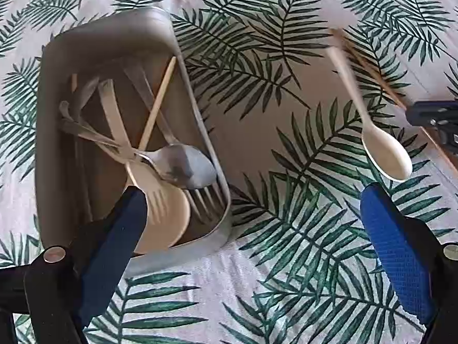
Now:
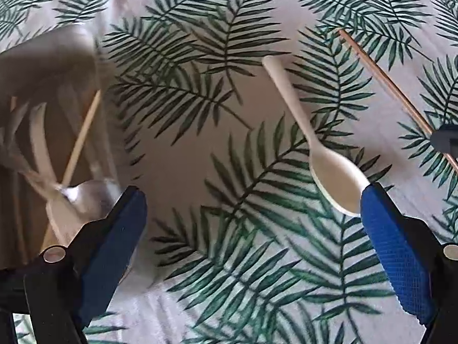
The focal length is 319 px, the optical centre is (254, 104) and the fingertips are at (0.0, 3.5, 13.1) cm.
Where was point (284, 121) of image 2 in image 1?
[337, 103]
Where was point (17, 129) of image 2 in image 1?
[87, 101]
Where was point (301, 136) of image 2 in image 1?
[353, 116]
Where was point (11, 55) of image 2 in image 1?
[78, 33]
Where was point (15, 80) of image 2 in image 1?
[81, 58]
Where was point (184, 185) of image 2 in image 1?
[254, 154]
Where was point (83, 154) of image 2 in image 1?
[157, 124]
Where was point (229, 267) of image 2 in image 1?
[296, 226]
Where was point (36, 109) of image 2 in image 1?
[103, 85]
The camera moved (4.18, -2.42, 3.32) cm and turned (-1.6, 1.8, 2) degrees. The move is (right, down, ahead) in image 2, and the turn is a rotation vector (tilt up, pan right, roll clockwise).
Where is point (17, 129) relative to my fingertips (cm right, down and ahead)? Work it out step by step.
Same point in image 1: (87, 101)
Lens distortion: too large to triangulate
Depth by eye ≈ 20.1 cm
Right of the camera ≈ -18.9 cm
Down from the camera ≈ 2.0 cm
From the fingertips = (right, down, depth) - fingertips = (-18.9, 2.0, 20.1) - (0.0, 3.5, 13.1) = (-18.9, -1.5, 7.0) cm
Between the fingers? no
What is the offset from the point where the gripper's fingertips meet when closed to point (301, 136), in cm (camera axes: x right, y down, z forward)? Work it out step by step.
Same point in image 1: (353, 116)
Lens distortion: too large to triangulate
Depth by eye ≈ 23.9 cm
Right of the camera = (x - centre x) · depth / focal length = (301 - 254) · 23.9 / 319 = 3.5 cm
Down from the camera = (y - centre y) · depth / focal length = (136 - 104) · 23.9 / 319 = 2.4 cm
From the fingertips = (right, down, depth) - fingertips = (3.5, 2.4, 23.9) - (0.0, 3.5, 13.1) = (3.5, -1.1, 10.8) cm
Between the fingers? no
